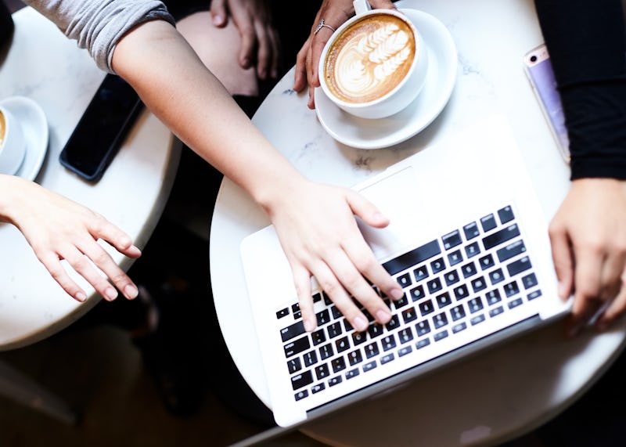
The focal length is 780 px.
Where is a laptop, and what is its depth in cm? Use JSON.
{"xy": [436, 267], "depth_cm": 78.4}
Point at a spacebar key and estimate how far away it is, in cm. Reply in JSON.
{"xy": [412, 257], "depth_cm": 79.7}
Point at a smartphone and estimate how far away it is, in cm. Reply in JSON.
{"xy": [547, 95], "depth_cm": 82.1}
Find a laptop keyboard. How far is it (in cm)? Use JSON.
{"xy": [424, 308], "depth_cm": 78.3}
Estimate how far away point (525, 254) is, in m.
0.755
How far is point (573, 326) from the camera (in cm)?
76.7
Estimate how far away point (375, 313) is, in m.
0.792
